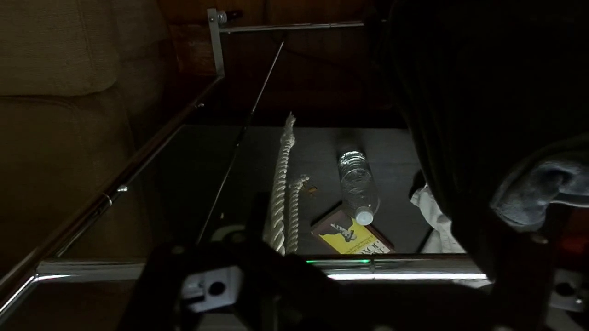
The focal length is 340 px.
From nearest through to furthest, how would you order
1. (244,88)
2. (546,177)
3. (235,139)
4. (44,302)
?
(546,177)
(235,139)
(44,302)
(244,88)

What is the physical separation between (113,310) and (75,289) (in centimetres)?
12.1

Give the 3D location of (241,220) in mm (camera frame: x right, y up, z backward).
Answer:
(-129, -124, -781)

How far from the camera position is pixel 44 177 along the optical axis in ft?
2.389

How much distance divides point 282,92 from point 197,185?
0.445 meters

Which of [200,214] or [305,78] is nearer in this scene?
[200,214]

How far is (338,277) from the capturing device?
0.283m

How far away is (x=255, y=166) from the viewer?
28.12 inches

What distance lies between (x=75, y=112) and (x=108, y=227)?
26.9cm

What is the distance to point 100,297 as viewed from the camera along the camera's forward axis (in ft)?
2.800

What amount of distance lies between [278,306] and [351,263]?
0.202m

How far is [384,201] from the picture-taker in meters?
0.744

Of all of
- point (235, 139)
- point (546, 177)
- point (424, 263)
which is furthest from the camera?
point (235, 139)

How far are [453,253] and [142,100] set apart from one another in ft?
2.781

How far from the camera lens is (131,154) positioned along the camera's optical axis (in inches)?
31.86

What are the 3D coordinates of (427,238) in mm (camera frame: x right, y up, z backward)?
(303, -166, -785)

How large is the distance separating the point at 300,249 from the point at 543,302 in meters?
0.752

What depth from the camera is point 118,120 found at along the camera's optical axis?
0.760 m

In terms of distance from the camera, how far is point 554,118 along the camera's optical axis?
43.5 centimetres

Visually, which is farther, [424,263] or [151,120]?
[151,120]

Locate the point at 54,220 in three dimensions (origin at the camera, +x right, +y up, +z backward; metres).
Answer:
(-0.565, -0.126, -0.787)

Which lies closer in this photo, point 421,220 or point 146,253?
point 421,220

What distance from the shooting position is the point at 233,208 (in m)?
0.765
